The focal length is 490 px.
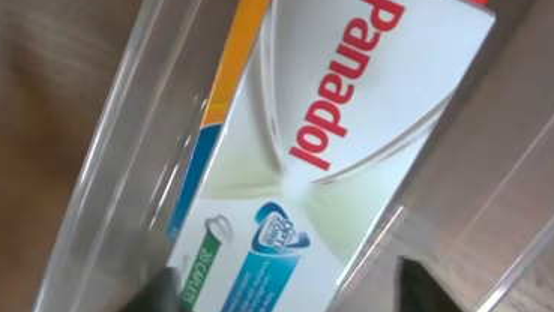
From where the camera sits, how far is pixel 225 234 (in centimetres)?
14.8

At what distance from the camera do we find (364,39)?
11.8 centimetres

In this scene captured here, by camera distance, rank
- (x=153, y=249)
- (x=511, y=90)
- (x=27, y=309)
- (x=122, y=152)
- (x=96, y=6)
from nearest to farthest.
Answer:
1. (x=511, y=90)
2. (x=96, y=6)
3. (x=122, y=152)
4. (x=153, y=249)
5. (x=27, y=309)

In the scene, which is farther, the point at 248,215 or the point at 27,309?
the point at 27,309

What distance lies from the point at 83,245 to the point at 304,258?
204 mm

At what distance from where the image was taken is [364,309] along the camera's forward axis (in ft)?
0.92

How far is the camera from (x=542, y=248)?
247 mm

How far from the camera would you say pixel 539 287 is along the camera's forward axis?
0.26 meters

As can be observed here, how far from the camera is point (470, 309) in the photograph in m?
0.27

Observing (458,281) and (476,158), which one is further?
(458,281)

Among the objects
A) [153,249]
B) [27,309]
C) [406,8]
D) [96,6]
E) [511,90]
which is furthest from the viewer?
[27,309]

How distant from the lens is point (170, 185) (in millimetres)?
275

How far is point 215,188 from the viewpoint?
143 mm

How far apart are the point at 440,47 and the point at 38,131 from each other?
241 millimetres

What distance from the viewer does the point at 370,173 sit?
13.1 cm

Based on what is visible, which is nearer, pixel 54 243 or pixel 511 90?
pixel 511 90

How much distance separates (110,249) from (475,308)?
0.21 meters

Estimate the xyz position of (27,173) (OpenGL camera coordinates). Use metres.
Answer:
(-0.150, -0.010, -0.291)

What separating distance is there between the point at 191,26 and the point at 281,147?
0.13 metres

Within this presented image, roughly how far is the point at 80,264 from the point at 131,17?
6.40 inches

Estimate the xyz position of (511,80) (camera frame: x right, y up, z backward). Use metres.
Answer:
(0.106, 0.034, -0.219)

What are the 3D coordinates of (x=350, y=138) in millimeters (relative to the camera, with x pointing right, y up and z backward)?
(19, 5, -128)
